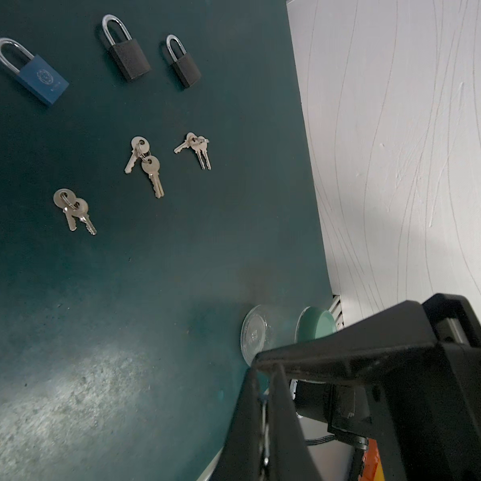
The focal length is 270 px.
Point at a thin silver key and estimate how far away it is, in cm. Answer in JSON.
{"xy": [150, 164], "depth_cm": 27.5}
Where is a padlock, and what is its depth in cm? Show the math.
Pixel: (38, 77)
Endpoints: (17, 80), (38, 55)
Apparent size = √((38 - 17)² + (80 - 55)²) = 33 px
Physical size ≈ 2.3 cm
Distance from the camera = focal length × physical size / apparent size = 270 × 2.3 / 33 = 18.8 cm
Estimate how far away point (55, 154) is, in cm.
21.0
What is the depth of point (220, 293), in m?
0.348
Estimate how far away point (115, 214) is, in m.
0.245
